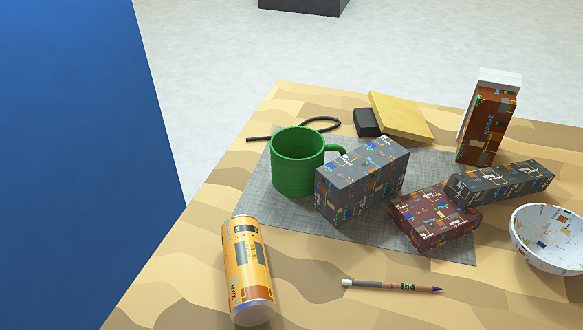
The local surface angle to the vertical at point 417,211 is 90°.
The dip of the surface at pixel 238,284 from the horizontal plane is 26°.
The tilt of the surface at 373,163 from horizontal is 0°.
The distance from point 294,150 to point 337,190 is 6.2 inches.
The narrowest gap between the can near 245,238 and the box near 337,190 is 3.7 inches.
